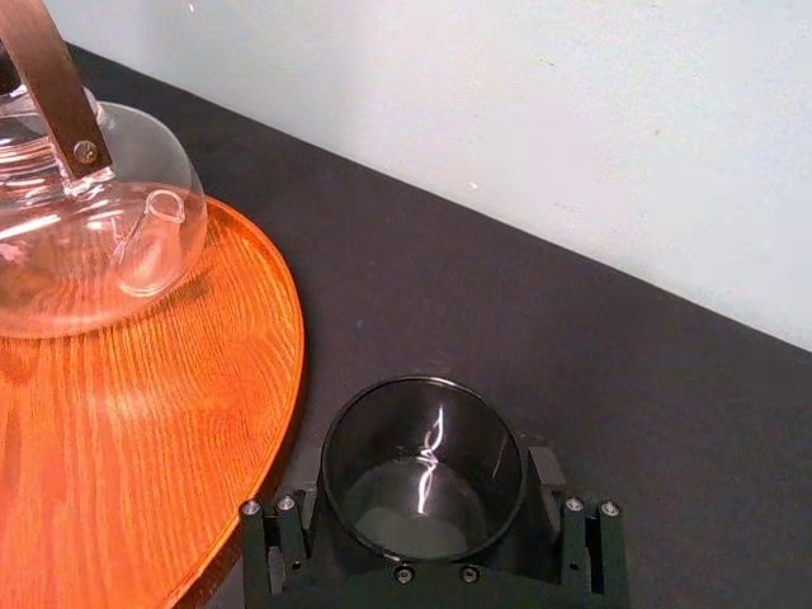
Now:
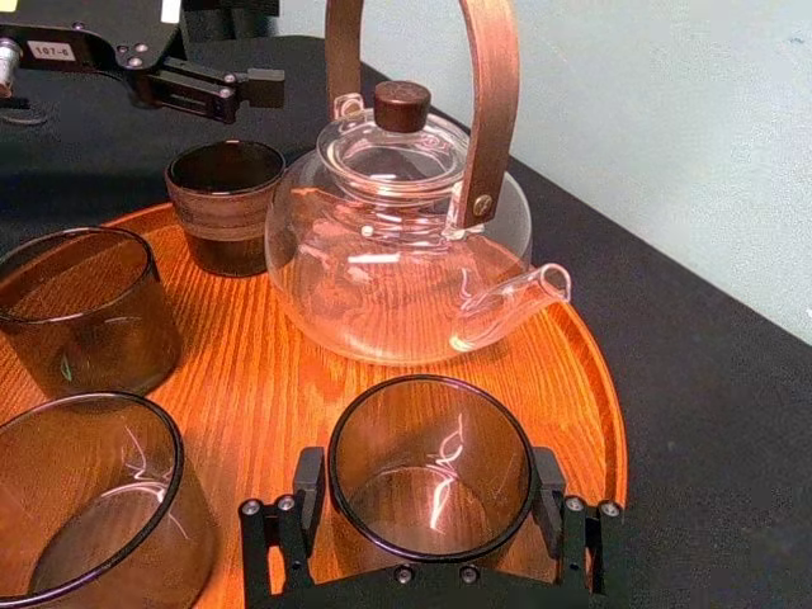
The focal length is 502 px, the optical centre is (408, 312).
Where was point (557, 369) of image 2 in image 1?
[257, 289]
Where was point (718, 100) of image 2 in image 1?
[349, 14]
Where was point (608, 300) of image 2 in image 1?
[309, 217]
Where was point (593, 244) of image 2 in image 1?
[297, 170]
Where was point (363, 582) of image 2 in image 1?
on the gripper
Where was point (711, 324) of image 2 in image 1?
[399, 214]
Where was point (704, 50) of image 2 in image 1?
out of view
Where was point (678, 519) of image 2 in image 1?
[361, 379]
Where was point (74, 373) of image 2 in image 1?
out of view
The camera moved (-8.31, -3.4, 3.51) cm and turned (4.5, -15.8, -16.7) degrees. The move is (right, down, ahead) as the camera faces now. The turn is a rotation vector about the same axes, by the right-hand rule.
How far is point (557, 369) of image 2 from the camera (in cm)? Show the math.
Match in image 1: (257, 289)
Lens distortion: small
With the camera's turn undone = (257, 289) rotated by (-4.5, 15.8, 16.7) degrees = (405, 307)
Shift in x = 405 - 557 = -152 px
Pixels from centre = 405 - 408 = -3 px
Depth = (focal length * move right - pixels from centre * move ahead) / shift = (502 * (-8.31) - (-3) * 3.51) / (-152) = (-4171.62 - (-10.53)) / (-152) = -4161.09 / (-152) = 27.4 cm
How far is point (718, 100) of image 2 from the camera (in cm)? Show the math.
Match in image 1: (349, 14)
Lens distortion: small
With the camera's turn undone = (349, 14) rotated by (-4.5, 15.8, 16.7) degrees = (568, 73)
Shift in x = 568 - 718 = -150 px
Pixels from centre = 568 - 408 = 160 px
Depth = (focal length * move right - pixels from centre * move ahead) / shift = (502 * (-8.31) - 160 * 3.51) / (-150) = (-4171.62 - 561.6) / (-150) = -4733.22 / (-150) = 31.6 cm
